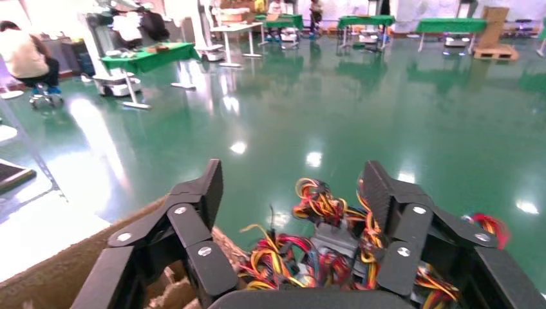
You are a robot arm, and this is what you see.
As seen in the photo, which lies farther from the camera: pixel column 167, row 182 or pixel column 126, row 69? pixel column 126, row 69
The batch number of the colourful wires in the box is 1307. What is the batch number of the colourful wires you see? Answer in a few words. Batch number 1307
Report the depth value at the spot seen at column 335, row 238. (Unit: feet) approx. 1.4ft
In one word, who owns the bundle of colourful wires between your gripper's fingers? Unknown
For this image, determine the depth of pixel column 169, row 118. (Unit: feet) approx. 12.2ft
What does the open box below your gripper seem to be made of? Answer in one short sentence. It seems to be made of cardboard.
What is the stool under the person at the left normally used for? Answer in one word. Sitting
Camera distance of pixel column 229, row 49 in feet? approx. 22.9ft
